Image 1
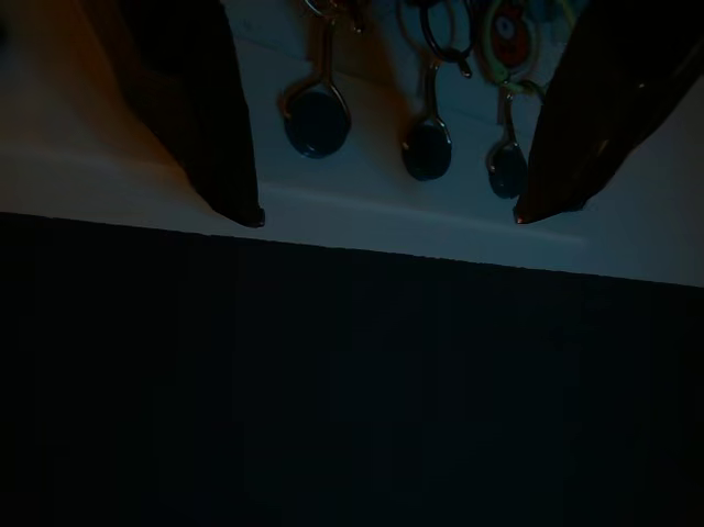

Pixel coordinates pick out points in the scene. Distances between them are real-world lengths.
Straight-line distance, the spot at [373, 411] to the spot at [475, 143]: 0.099 metres.
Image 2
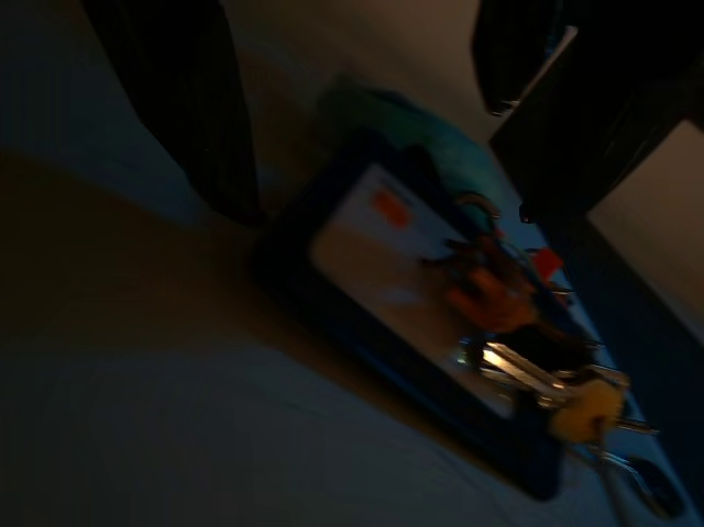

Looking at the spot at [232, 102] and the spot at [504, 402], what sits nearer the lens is the spot at [232, 102].
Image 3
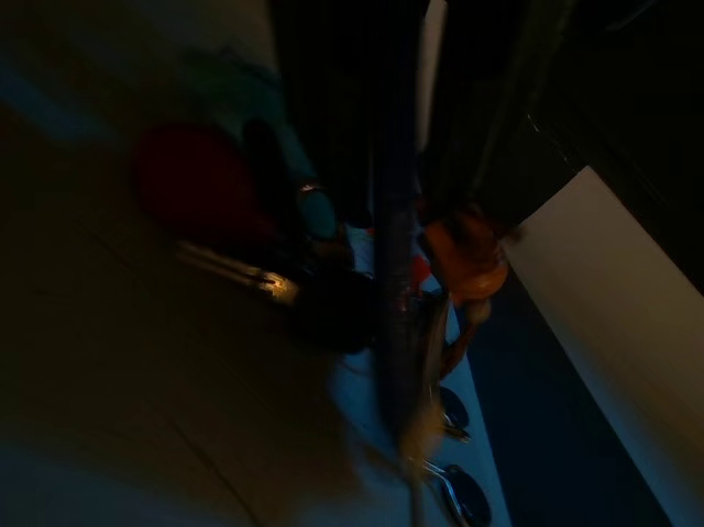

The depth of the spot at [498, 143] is 0.073 metres.
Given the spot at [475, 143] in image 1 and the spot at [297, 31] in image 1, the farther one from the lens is the spot at [475, 143] in image 1.
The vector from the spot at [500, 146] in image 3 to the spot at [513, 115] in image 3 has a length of 0.006 metres.
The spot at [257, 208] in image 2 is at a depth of 0.097 metres.
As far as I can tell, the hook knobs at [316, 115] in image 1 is 0.122 metres from the camera.
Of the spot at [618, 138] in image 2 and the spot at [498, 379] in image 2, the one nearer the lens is the spot at [618, 138] in image 2.
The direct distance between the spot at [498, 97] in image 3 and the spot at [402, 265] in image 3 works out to 0.035 metres.
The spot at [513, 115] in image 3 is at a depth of 0.069 metres.
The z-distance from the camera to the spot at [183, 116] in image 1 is 0.071 metres.
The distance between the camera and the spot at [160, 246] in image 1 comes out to 0.102 metres.
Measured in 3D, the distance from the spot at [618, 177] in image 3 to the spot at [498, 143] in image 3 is 0.908 metres.
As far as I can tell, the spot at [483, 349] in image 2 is 0.126 metres from the camera.
